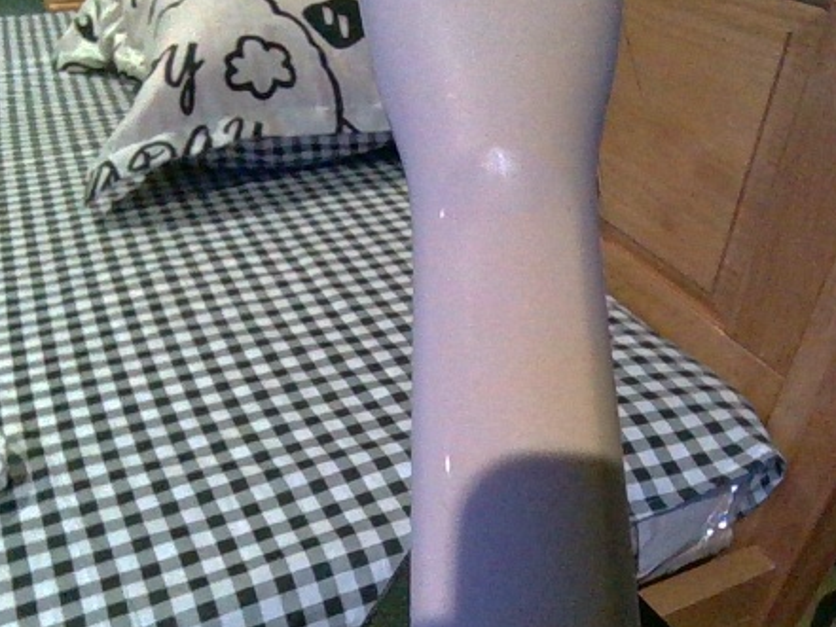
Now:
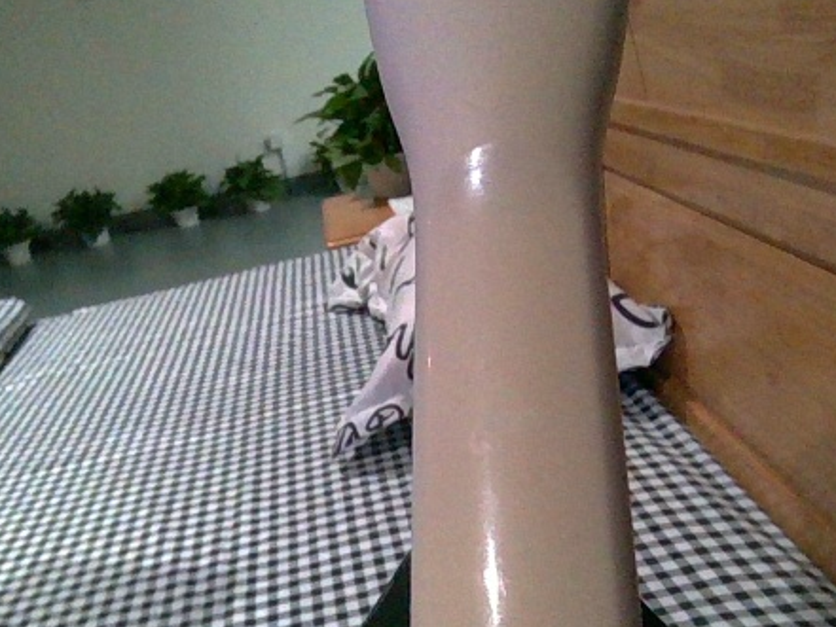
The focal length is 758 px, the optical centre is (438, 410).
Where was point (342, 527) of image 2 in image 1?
[103, 276]
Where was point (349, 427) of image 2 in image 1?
[106, 166]
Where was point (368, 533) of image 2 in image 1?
[139, 281]
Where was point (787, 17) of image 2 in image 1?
out of view
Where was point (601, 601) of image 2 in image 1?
moved
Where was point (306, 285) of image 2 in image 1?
[23, 43]
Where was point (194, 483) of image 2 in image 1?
out of view
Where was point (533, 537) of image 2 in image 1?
moved
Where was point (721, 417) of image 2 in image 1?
hidden
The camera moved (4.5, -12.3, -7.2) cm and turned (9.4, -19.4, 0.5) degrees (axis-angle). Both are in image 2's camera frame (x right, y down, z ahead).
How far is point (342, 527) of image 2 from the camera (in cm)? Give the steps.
Same point in image 1: (103, 276)
Lens distortion: small
With the camera's turn undone = (103, 276) rotated by (-9.4, 19.4, -0.5) degrees = (382, 410)
Parallax in y = 410 - 527 = -117 px
Pixels from centre = 410 - 410 = 0 px
Depth = (focal length * move down - pixels from centre * move ahead) / parallax = (758 * (-12.3) - 0 * (-7.2)) / (-117) = (-9323.4 - 0) / (-117) = -9323.4 / (-117) = 79.7 cm
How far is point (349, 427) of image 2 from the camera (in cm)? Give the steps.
Same point in image 1: (106, 166)
Lens distortion: small
With the camera's turn undone = (106, 166) rotated by (-9.4, 19.4, -0.5) degrees = (387, 314)
Parallax in y = 314 - 427 = -113 px
Pixels from centre = 314 - 410 = -96 px
Depth = (focal length * move down - pixels from centre * move ahead) / parallax = (758 * (-12.3) - (-96) * (-7.2)) / (-113) = (-9323.4 - 691.2) / (-113) = -10014.6 / (-113) = 88.6 cm
